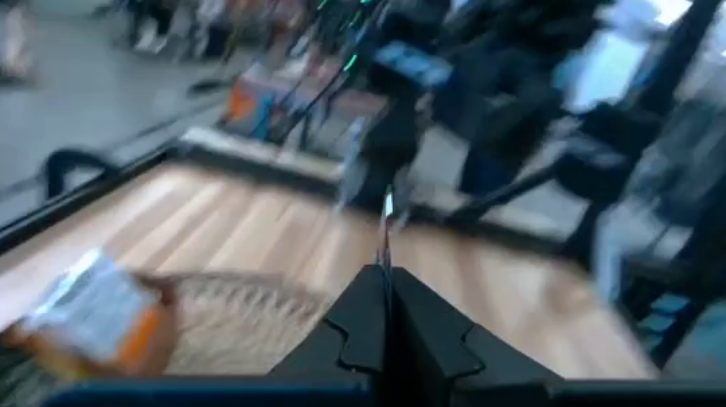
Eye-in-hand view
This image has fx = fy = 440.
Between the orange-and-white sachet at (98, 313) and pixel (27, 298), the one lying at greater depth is pixel (27, 298).
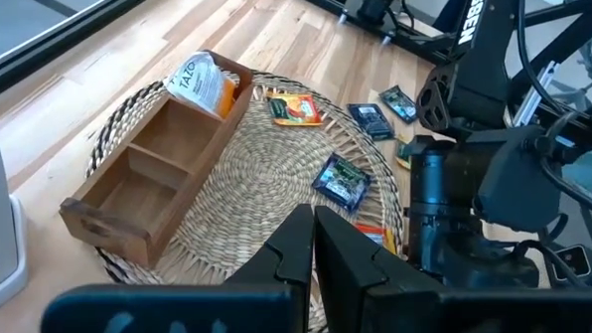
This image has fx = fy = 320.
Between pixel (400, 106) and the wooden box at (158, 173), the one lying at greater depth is pixel (400, 106).
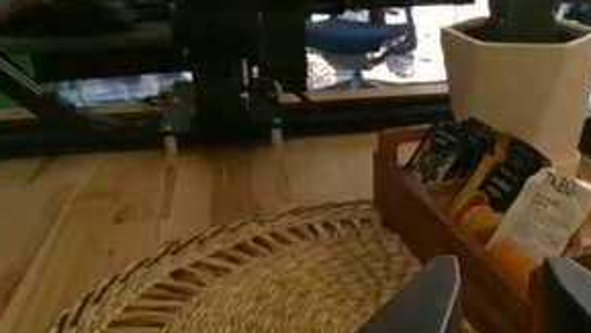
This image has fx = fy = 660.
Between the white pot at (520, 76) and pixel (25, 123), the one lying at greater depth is pixel (25, 123).
